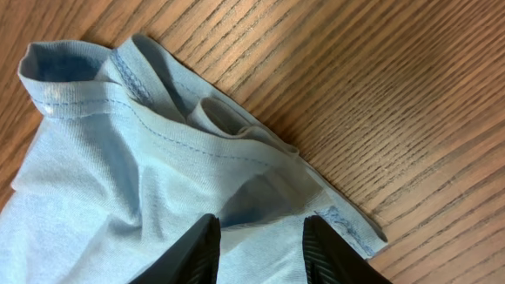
The gap from the gripper tips to the cloth at (x=151, y=154) is around 6.9 cm.
